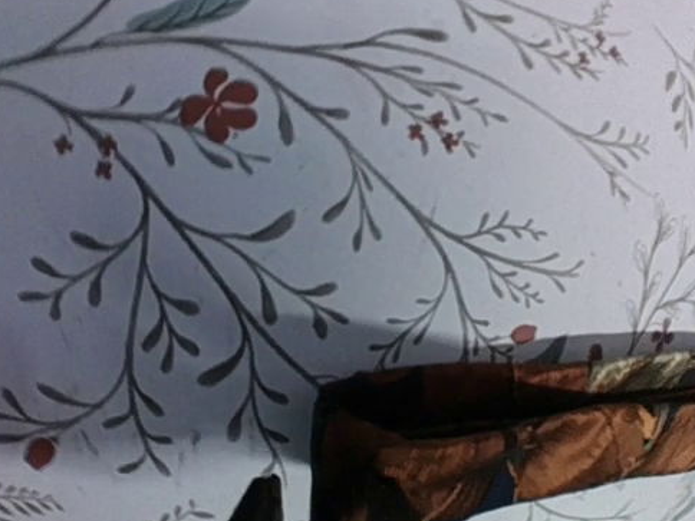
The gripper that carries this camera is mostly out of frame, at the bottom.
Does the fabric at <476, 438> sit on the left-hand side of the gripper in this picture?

No

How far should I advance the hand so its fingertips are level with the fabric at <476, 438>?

1.2 cm

